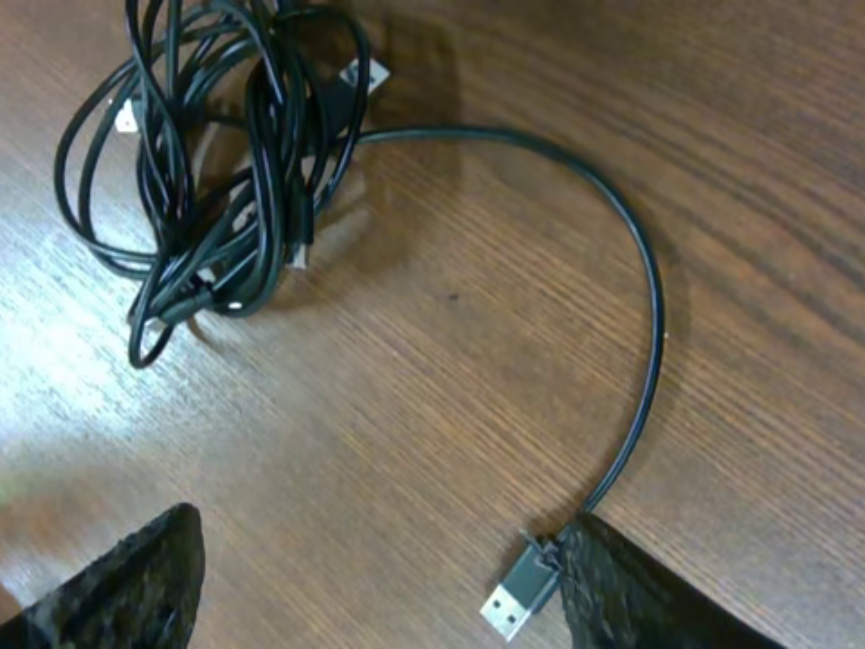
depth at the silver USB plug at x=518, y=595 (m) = 0.18
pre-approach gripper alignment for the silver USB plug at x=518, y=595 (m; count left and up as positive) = -0.04, -0.08
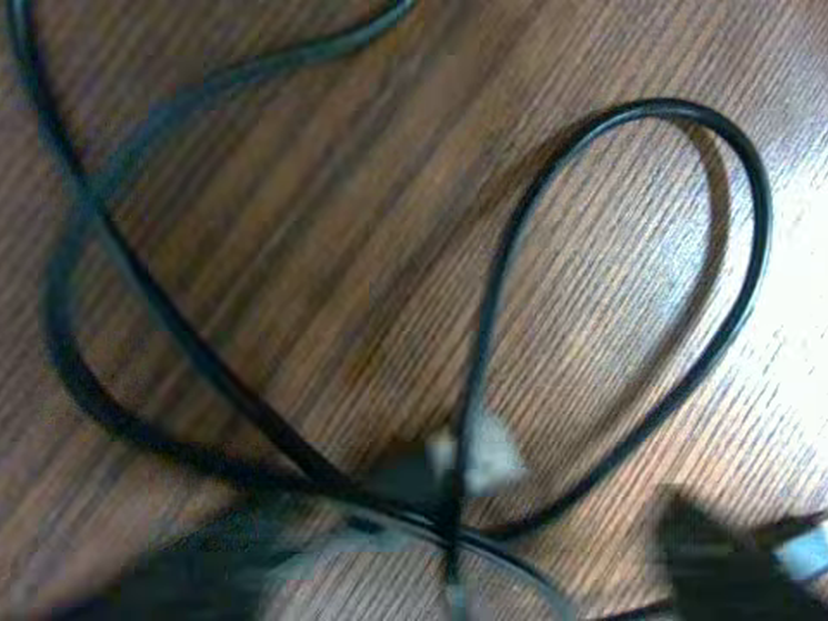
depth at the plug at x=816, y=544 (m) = 0.12
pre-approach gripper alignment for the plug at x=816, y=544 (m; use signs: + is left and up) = -0.08, -0.03
